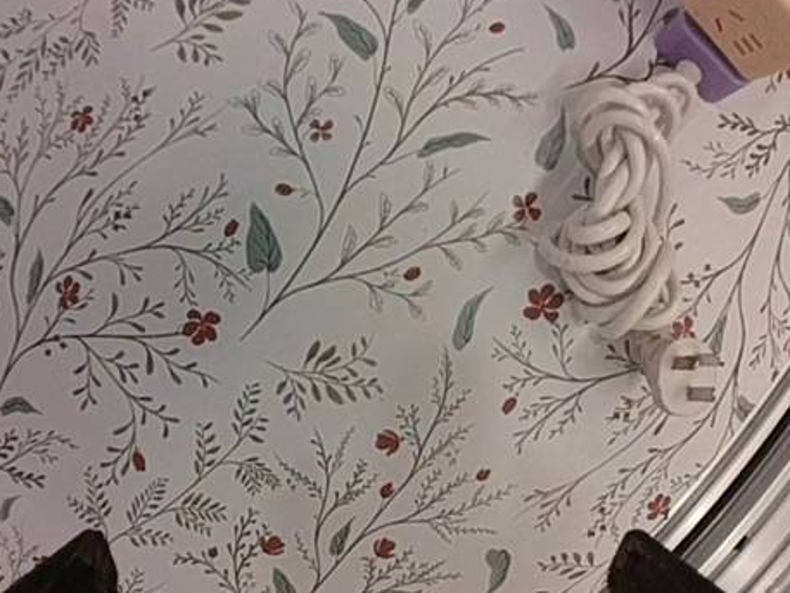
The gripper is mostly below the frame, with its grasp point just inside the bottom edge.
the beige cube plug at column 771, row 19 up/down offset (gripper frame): up by 10.1 centimetres
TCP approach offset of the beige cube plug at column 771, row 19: 15.0 centimetres
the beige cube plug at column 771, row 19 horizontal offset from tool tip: right by 16.6 centimetres
